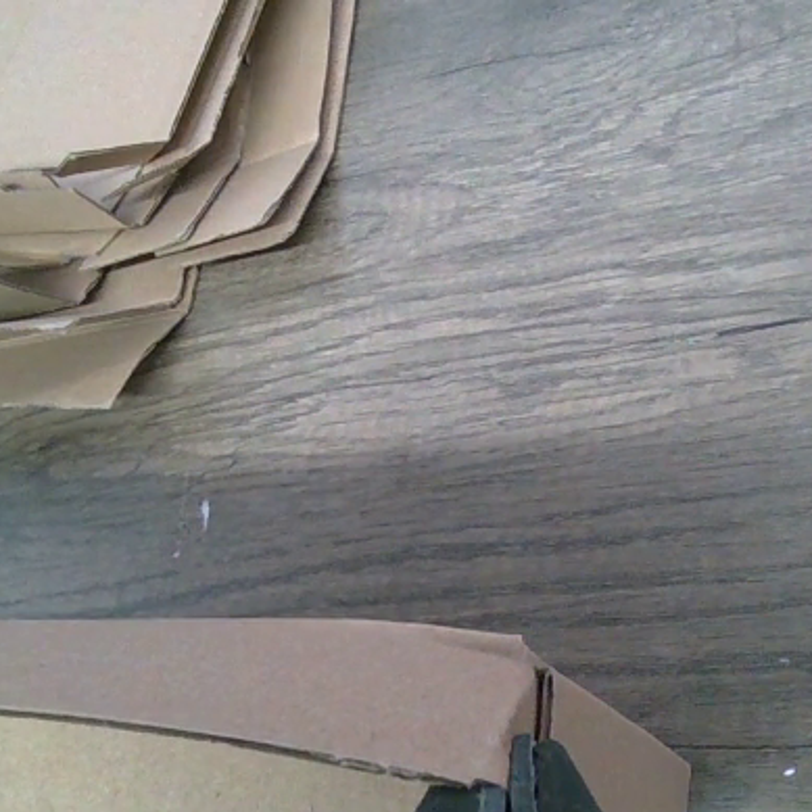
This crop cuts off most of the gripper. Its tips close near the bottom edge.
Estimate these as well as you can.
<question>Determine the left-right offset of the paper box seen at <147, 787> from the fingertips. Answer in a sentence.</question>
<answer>I'd say 1.9in to the left.</answer>
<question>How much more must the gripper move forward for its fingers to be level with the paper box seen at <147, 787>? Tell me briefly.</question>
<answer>0.5in along the approach axis.</answer>
